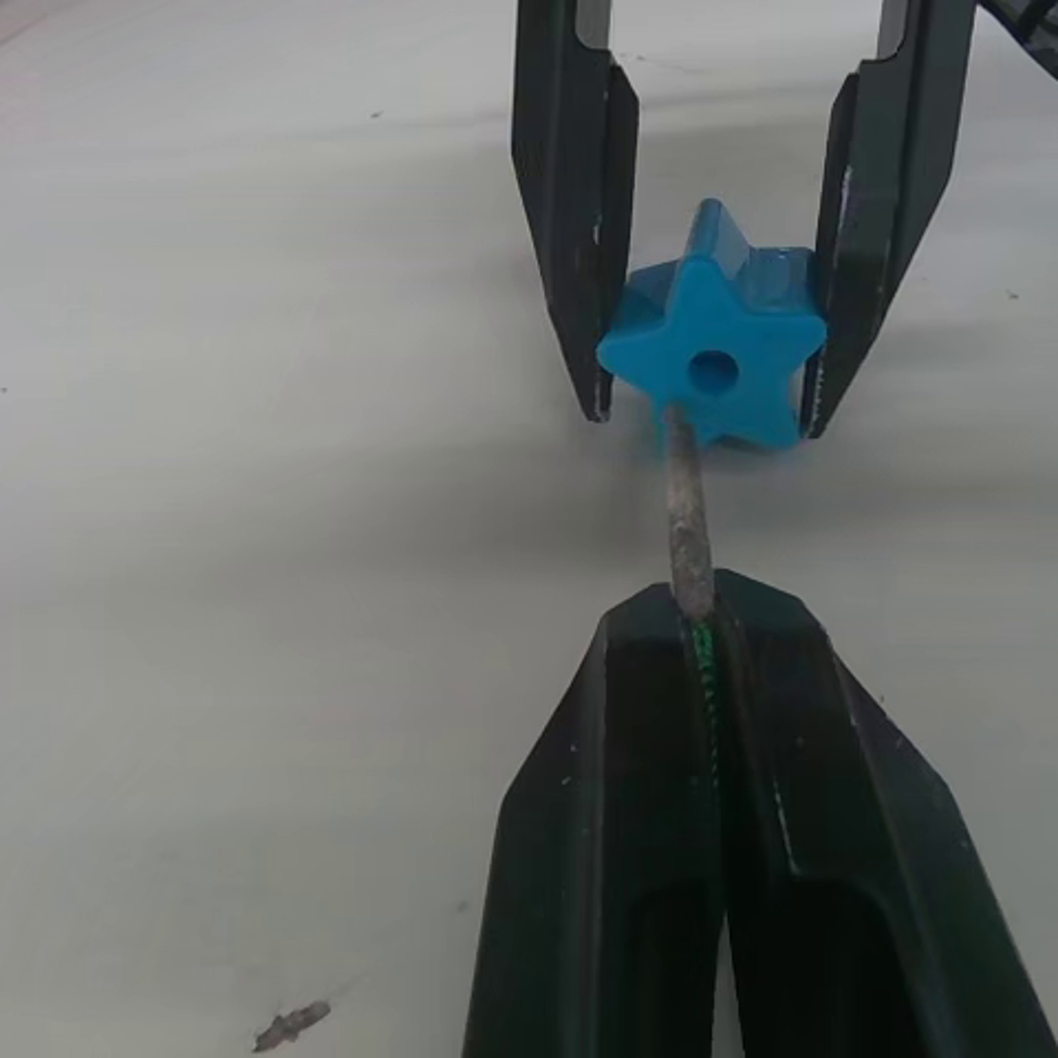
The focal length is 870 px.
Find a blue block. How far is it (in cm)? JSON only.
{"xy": [715, 329], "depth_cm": 12.1}
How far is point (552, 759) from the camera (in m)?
0.069
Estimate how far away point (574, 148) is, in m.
0.121
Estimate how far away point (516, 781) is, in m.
0.071
